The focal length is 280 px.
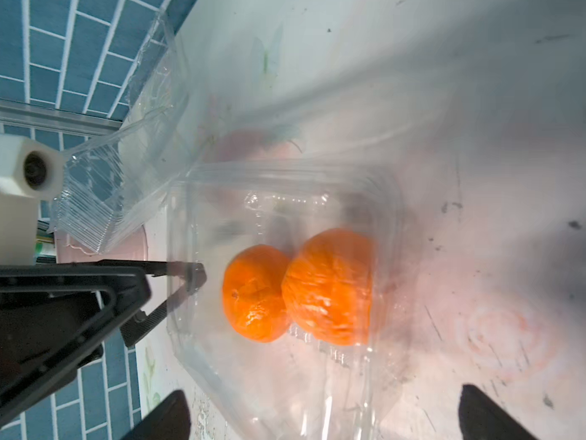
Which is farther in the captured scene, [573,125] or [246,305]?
[246,305]

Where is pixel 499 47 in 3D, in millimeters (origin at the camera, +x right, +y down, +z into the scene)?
(88, -68, 118)

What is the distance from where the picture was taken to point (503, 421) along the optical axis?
2.69 inches

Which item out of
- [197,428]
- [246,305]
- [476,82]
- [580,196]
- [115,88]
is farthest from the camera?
[115,88]

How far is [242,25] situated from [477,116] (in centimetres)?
23.0

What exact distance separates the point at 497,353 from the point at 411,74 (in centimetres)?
13.3

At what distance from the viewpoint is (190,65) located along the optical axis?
36.1cm

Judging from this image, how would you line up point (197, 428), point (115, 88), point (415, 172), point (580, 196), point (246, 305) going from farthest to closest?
point (115, 88)
point (197, 428)
point (246, 305)
point (415, 172)
point (580, 196)

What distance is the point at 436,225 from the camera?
0.137 m

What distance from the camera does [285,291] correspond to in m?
0.160

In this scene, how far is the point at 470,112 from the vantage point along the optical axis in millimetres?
126

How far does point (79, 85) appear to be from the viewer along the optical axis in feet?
1.756

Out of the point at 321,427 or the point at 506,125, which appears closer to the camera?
the point at 506,125

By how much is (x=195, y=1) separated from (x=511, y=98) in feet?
1.299

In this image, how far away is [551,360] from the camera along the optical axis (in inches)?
4.02

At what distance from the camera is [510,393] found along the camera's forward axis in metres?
0.112

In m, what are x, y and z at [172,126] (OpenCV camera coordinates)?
(-0.162, -0.117, 0.409)

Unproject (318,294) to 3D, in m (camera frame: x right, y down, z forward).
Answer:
(0.014, 0.036, 0.143)

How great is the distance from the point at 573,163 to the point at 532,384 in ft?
0.273

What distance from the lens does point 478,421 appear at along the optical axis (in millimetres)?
74

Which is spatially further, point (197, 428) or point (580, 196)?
point (197, 428)

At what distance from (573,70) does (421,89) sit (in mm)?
59

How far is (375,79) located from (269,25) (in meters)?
0.124
